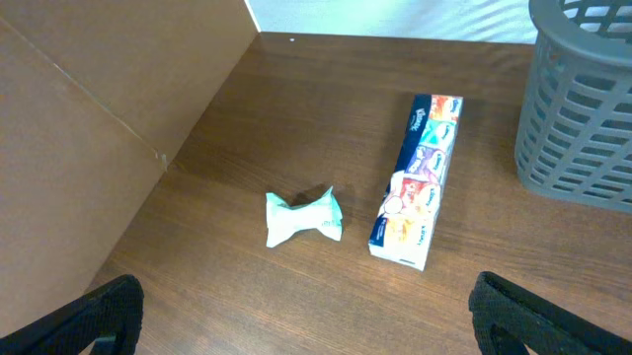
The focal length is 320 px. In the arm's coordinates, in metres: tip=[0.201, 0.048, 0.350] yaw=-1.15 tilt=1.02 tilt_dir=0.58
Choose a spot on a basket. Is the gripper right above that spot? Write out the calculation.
Basket: at (574, 144)
Where the gripper would land: (388, 351)
Offset right in the image ~ 0.208 m
Offset up in the image ~ 0.170 m
Image right, in the arm's axes = (cos(yaw), sin(yaw)) = (cos(-1.15), sin(-1.15)) = (0.408, -0.913)
Image up, in the arm's axes = (-sin(yaw), cos(yaw)) = (0.913, 0.408)
Move = offset right * image right + offset up * image up = 0.208 * (0.408, -0.913) + 0.170 * (0.913, 0.408) = (0.240, -0.121) m
Target = tip + move = (0.201, 0.048) + (0.240, -0.121) = (0.441, -0.073) m
Length of the move = sqrt(0.240**2 + (-0.121)**2) = 0.269 m
Lined up (within 0.02 m)? 0.269 >= 0.02, so no
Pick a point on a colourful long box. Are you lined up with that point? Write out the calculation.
Colourful long box: at (411, 203)
Where the gripper would land: (388, 351)
Offset right in the image ~ 0.051 m
Offset up in the image ~ 0.171 m
Image right, in the arm's axes = (cos(yaw), sin(yaw)) = (cos(-1.15), sin(-1.15)) = (0.408, -0.913)
Image up, in the arm's axes = (-sin(yaw), cos(yaw)) = (0.913, 0.408)
Move = offset right * image right + offset up * image up = 0.051 * (0.408, -0.913) + 0.171 * (0.913, 0.408) = (0.177, 0.023) m
Target = tip + move = (0.201, 0.048) + (0.177, 0.023) = (0.378, 0.071) m
Length of the move = sqrt(0.177**2 + 0.023**2) = 0.178 m
Lined up (within 0.02 m)? 0.178 >= 0.02, so no
